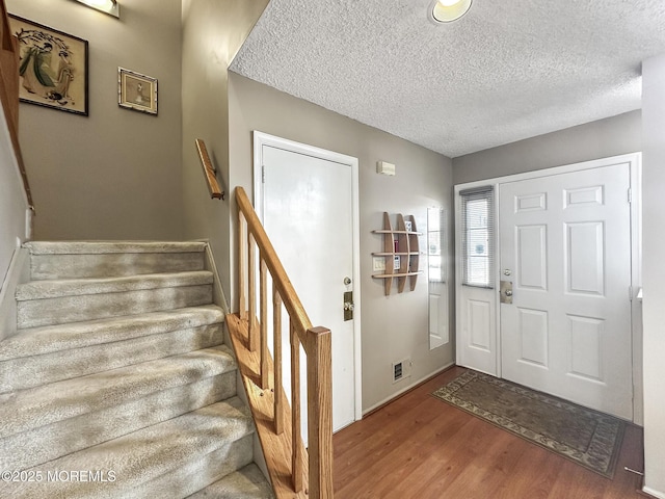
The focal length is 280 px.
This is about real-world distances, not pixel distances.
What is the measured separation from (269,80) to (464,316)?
298 cm

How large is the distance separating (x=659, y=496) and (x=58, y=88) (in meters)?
4.76

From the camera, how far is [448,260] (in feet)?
10.6

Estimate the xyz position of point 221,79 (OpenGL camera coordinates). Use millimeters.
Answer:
(-685, 1051, -1747)

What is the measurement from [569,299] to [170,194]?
3749 millimetres

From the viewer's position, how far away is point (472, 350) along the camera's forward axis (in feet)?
10.3

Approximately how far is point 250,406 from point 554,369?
8.92ft

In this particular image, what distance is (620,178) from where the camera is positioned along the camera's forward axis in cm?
221

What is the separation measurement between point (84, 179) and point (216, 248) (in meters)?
1.52

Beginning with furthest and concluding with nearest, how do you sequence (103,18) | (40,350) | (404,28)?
(103,18) → (404,28) → (40,350)

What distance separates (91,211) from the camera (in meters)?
2.38

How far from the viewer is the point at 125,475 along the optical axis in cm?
98

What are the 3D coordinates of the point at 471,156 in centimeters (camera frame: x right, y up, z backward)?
(156, 105, -318)

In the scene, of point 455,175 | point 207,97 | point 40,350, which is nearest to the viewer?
point 40,350

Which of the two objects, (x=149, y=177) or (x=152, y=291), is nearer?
(x=152, y=291)

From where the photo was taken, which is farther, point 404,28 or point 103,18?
point 103,18

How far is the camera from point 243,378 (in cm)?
136

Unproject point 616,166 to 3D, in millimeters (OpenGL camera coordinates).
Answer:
(2250, 654, -2236)

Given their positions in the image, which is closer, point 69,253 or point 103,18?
point 69,253

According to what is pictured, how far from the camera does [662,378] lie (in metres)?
1.53

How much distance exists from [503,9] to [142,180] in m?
2.86

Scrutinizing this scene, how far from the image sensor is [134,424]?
1.18 meters

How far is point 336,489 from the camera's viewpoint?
163 centimetres
